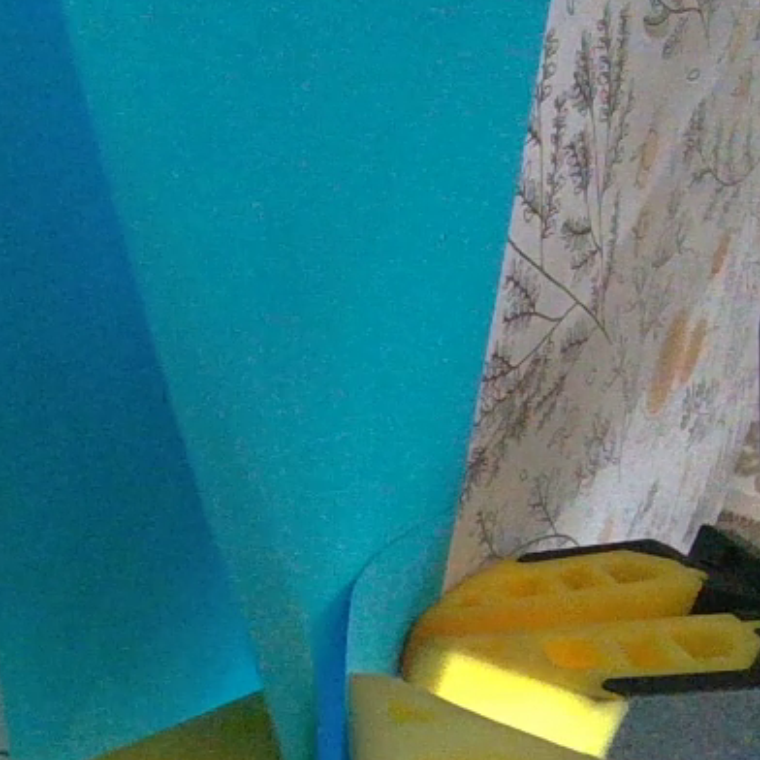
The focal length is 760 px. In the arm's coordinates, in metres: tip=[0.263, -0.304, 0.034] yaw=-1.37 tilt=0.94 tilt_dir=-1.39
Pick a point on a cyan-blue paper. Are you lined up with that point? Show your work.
Cyan-blue paper: pixel (218, 194)
Spot straight below the gripper: (232, 658)
Offset right in the image: about 0.004 m
Offset up in the image: about 0.060 m
Image right, in the arm's axes = (cos(yaw), sin(yaw)) = (cos(-1.37), sin(-1.37)) = (0.199, -0.980)
Image up, in the arm's axes = (-sin(yaw), cos(yaw)) = (0.980, 0.199)
Move = offset right * image right + offset up * image up = 0.004 * (0.199, -0.980) + 0.060 * (0.980, 0.199) = (0.060, 0.008) m
Target = tip + move = (0.263, -0.304) + (0.060, 0.008) = (0.323, -0.296) m
Length of the move = sqrt(0.060^2 + 0.008^2) = 0.061 m
Lined up (within 0.02 m)? 0.061 >= 0.02, so no
